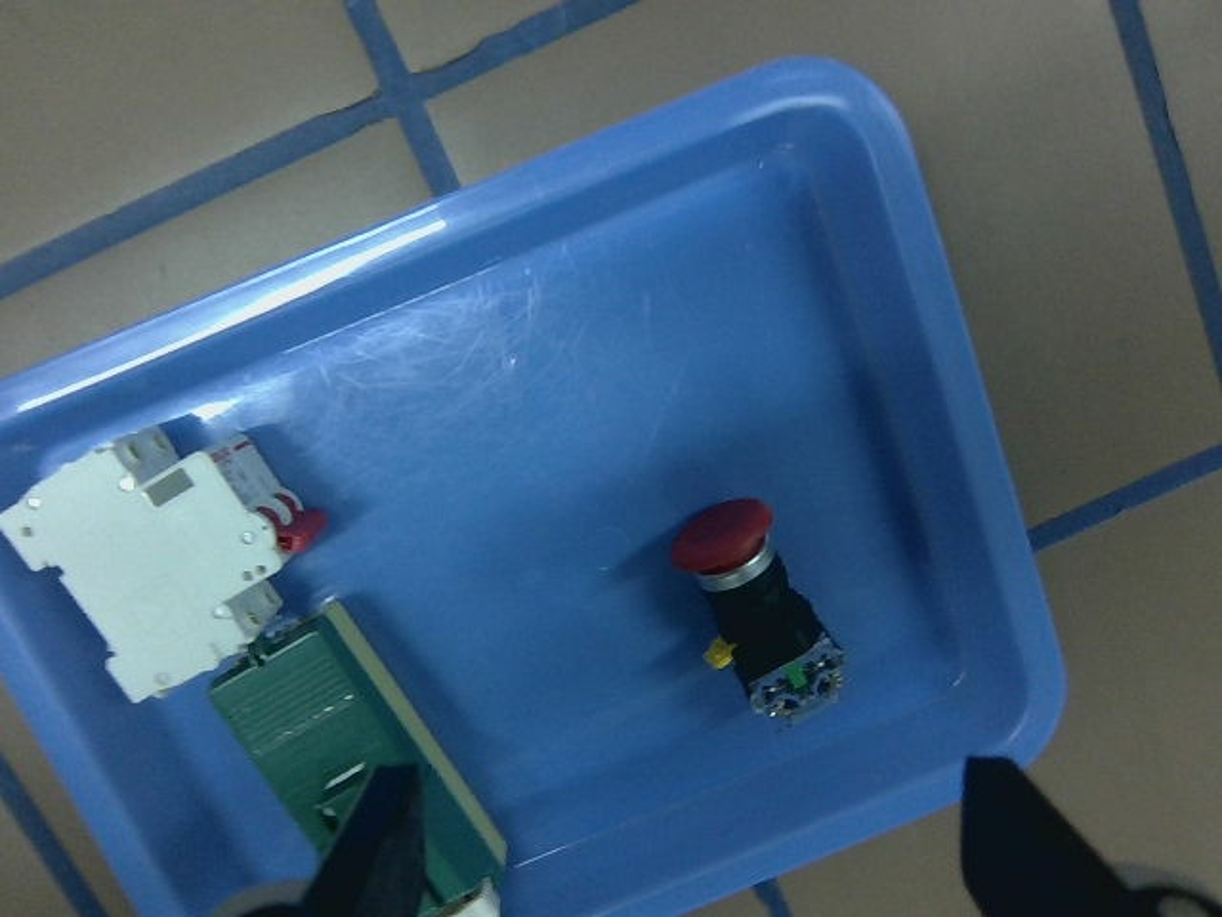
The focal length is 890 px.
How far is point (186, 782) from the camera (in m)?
0.32
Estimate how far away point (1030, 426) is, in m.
0.33
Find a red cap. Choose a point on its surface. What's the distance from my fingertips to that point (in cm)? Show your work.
Where the fingertips would meet: pixel (684, 779), depth: about 16.0 cm
Red cap: pixel (722, 535), depth: about 29.5 cm
Forward = object depth - fingertip depth = 29.5 - 16.0 = 13.5 cm
Right of the fingertips: about 2.3 cm
Down from the fingertips: about -3.3 cm
Distance = sqrt(forward^2 + right^2 + down^2) = sqrt(13.5^2 + 2.3^2 + (-3.3)^2) = 14.1 cm
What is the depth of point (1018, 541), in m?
0.30
